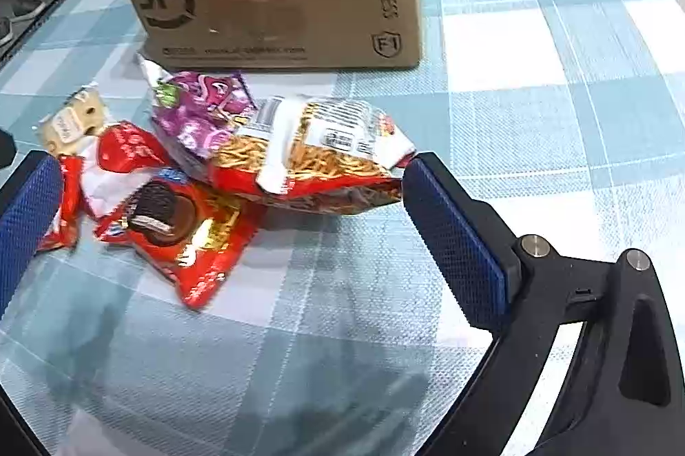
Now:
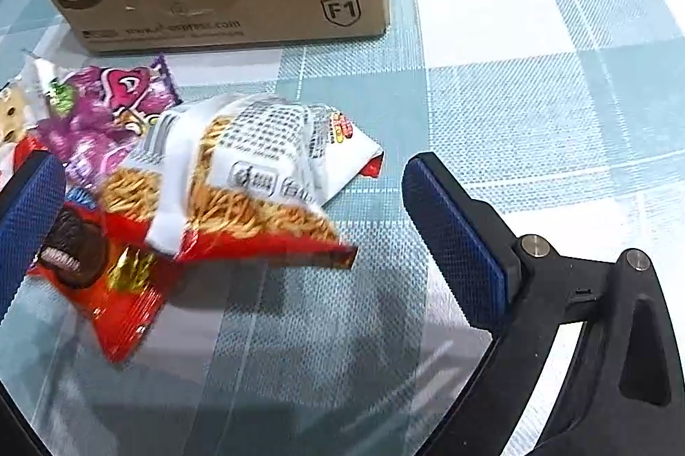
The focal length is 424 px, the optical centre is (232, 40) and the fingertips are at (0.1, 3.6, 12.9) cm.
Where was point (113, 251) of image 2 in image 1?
[201, 215]
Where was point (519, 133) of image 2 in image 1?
[519, 141]
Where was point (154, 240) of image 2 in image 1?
[260, 185]
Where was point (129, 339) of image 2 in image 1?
[209, 285]
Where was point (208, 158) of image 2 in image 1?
[306, 126]
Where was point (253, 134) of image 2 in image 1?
[336, 112]
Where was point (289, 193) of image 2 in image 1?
[362, 150]
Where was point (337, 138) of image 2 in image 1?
[384, 133]
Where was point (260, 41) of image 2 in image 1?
[318, 66]
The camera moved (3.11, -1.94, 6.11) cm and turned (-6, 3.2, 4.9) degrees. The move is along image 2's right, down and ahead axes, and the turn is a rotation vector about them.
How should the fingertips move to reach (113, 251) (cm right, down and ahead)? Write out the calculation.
Match in image 1: (201, 215)
Lens distortion: too large to triangulate
Estimated depth: about 17.0 cm
Right of the camera: about -5.4 cm
Down from the camera: about 9.6 cm
Offset = (right, down, depth) - fingertips = (-5.4, 9.6, 17.0) - (0.1, 3.6, 12.9) = (-5.5, 6.0, 4.1) cm
If I closed now, would that point be between the fingertips? no
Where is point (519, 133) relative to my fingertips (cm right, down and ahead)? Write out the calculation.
Match in image 1: (519, 141)
Lens distortion: significant, but it mostly cancels in the depth
With the camera's turn undone = (519, 141) rotated by (6, -3.2, -4.9) degrees = (487, 70)
Shift in y = 70 - 133 = -63 px
Pixels from centre = 70 - 40 = 30 px
Depth = (focal length * move down - pixels from centre * move ahead) / shift = (424 * (-1.94) - 30 * 6.11) / (-63) = (-822.56 - 183.3) / (-63) = -1005.86 / (-63) = 16.0 cm
Right of the camera: about 13.3 cm
Down from the camera: about 4.3 cm
Offset = (right, down, depth) - fingertips = (13.3, 4.3, 16.0) - (0.1, 3.6, 12.9) = (13.2, 0.7, 3.1) cm
If I closed now, would that point be between the fingertips? no
